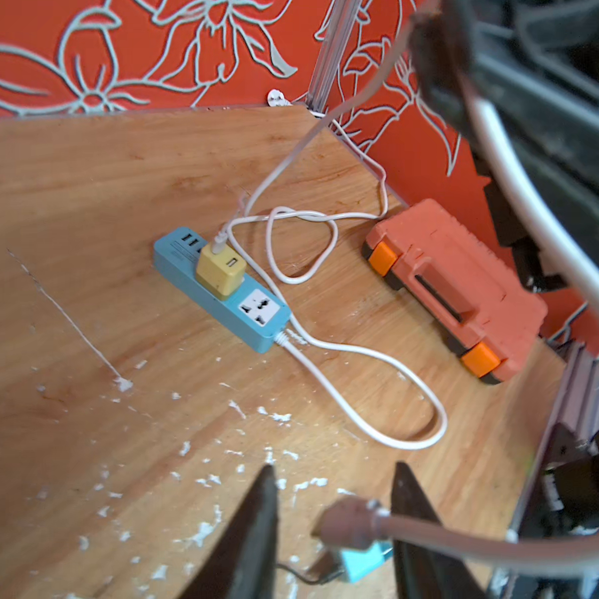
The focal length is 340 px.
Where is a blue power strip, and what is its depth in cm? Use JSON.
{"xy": [177, 263], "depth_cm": 35.5}
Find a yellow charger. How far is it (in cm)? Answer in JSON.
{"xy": [219, 269], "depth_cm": 31.8}
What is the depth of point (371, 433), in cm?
35.4
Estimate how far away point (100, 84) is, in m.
0.49
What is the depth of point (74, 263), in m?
0.34
